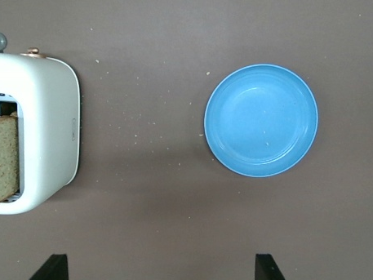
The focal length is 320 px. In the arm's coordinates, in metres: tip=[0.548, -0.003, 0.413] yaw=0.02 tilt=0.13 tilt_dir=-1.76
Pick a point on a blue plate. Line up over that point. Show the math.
Blue plate: at (260, 120)
Spot straight below the gripper: (183, 125)
Offset right in the picture ≈ 0.138 m
Offset up in the picture ≈ 0.009 m
Picture right, in the arm's axes = (cos(yaw), sin(yaw)) = (cos(0.02), sin(0.02)) = (1.000, 0.020)
Picture up, in the arm's axes = (-sin(yaw), cos(yaw)) = (-0.020, 1.000)
Move = offset right * picture right + offset up * picture up = 0.138 * (1.000, 0.020) + 0.009 * (-0.020, 1.000) = (0.138, 0.012) m
Target = tip + move = (0.548, -0.003) + (0.138, 0.012) = (0.686, 0.009) m
Distance to move = sqrt(0.138^2 + 0.012^2) = 0.139 m
Lined up already (within 0.02 m)? 0.139 >= 0.02, so no
